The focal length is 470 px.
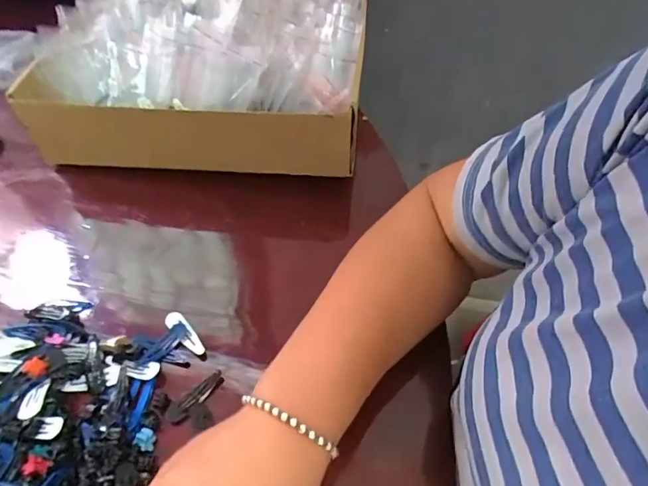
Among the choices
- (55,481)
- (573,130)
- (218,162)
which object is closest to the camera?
(573,130)

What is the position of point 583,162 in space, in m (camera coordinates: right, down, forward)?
(0.126, -0.039, 0.226)

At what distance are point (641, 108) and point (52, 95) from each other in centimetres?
47.5

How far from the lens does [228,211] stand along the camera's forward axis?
0.51 m

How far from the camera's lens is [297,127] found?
0.42 metres

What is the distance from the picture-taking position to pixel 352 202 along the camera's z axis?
496 millimetres

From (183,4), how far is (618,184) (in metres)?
0.48

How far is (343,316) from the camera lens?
0.29m

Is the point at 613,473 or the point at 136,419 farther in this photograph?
the point at 136,419

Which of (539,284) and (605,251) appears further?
(539,284)

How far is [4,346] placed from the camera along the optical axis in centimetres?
34.4

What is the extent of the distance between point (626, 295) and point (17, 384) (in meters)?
0.38

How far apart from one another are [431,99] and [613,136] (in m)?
0.71

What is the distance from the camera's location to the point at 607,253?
0.20 metres

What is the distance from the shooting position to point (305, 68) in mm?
430

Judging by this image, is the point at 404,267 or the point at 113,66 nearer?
the point at 404,267

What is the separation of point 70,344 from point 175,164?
200 mm

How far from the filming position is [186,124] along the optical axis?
42.5cm

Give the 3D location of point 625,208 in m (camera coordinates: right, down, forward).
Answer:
(0.128, -0.015, 0.198)

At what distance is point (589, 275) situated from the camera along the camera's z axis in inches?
8.25

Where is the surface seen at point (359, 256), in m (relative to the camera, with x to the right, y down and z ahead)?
(0.026, 0.010, 0.337)

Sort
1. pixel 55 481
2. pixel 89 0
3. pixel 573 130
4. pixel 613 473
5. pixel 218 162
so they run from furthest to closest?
pixel 89 0 → pixel 218 162 → pixel 55 481 → pixel 573 130 → pixel 613 473

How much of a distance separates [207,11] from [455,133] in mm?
649
